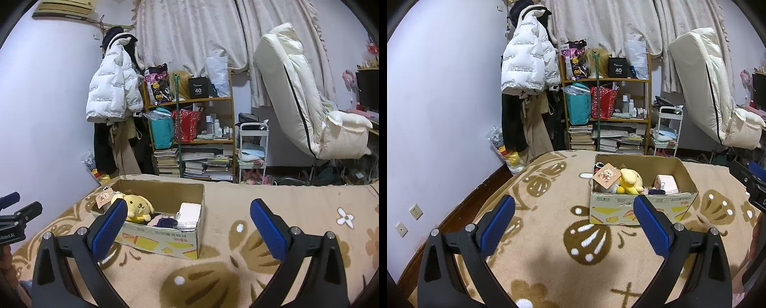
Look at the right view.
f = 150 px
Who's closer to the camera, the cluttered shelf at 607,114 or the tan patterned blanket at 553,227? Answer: the tan patterned blanket
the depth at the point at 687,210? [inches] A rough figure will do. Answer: 12 in
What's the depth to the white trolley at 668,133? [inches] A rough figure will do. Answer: 38 in
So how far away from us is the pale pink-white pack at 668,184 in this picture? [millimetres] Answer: 329 mm
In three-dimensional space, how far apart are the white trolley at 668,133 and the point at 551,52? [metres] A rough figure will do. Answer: 1.06 m
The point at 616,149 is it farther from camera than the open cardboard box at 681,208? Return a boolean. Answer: true
